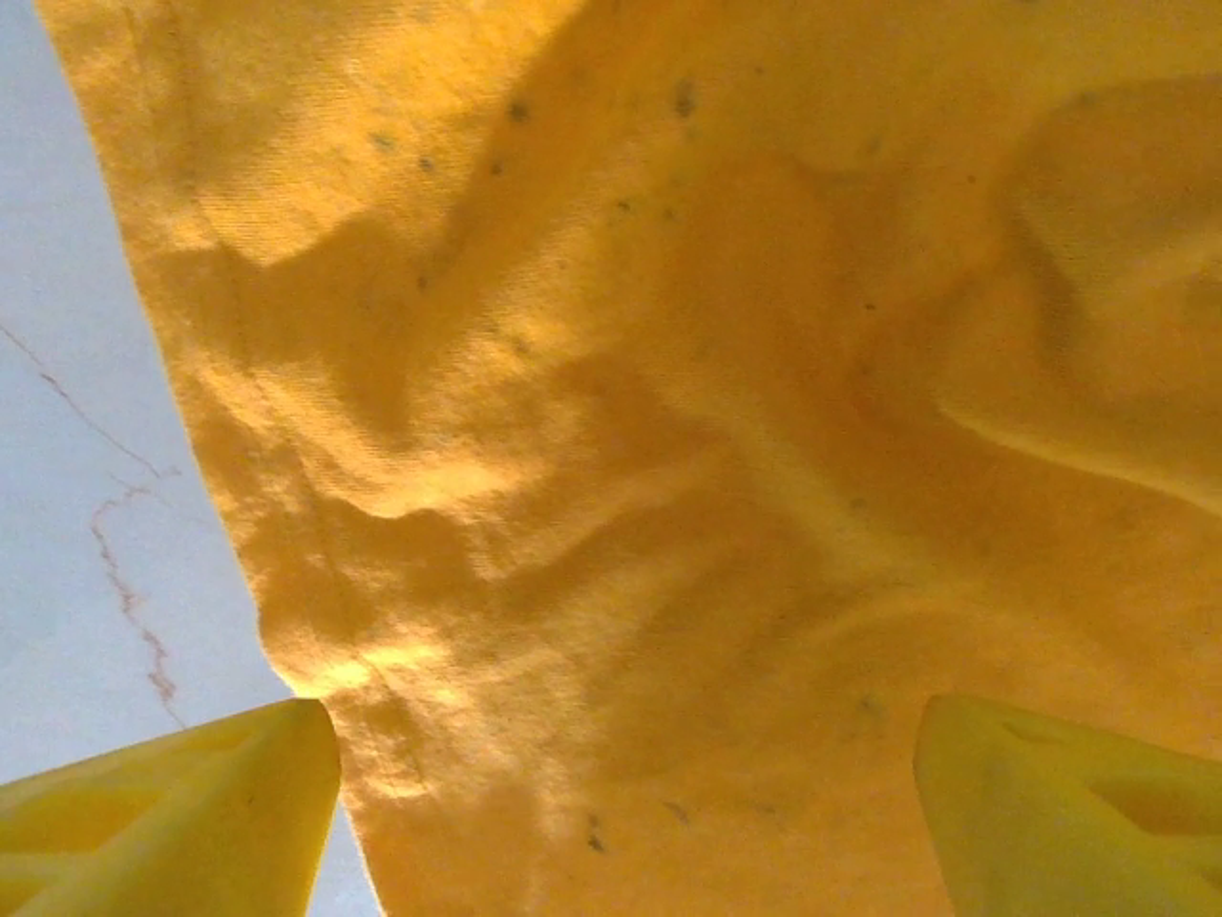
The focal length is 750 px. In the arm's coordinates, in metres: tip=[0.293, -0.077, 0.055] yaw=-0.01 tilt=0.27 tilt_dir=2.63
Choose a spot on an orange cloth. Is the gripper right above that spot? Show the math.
Orange cloth: at (690, 386)
Going straight down, the gripper lands at: (673, 597)
Error right in the image ≈ 0.003 m
Error up in the image ≈ 0.037 m
Image right, in the arm's axes = (cos(yaw), sin(yaw)) = (cos(-0.01), sin(-0.01)) = (1.000, -0.010)
Image up, in the arm's axes = (-sin(yaw), cos(yaw)) = (0.010, 1.000)
Move = error right × image right + error up × image up = 0.003 × (1.000, -0.010) + 0.037 × (0.010, 1.000) = (0.003, 0.037) m
New position = tip + move = (0.293, -0.077) + (0.003, 0.037) = (0.296, -0.040) m
Length of the move = √(0.003² + 0.037²) = 0.037 m
Lined up (within 0.02 m)? 0.037 ≥ 0.02, so no
